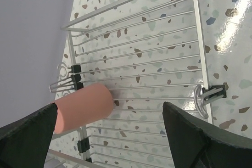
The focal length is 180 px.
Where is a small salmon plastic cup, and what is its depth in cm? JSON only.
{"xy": [82, 109], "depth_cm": 34.4}
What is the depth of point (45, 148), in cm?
12.2
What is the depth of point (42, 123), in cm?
11.8
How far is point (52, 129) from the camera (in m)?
0.138
